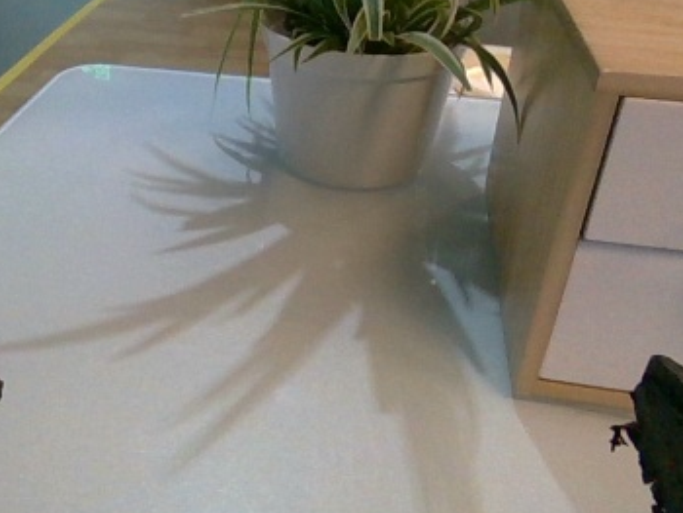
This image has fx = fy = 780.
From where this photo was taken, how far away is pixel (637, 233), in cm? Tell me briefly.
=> It's 40.5 cm away.
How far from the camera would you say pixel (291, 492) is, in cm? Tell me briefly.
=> 41.4 cm or so.
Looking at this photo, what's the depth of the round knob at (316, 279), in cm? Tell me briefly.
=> I can't see the round knob here.
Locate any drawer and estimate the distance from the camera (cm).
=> (678, 172), 38.5 cm
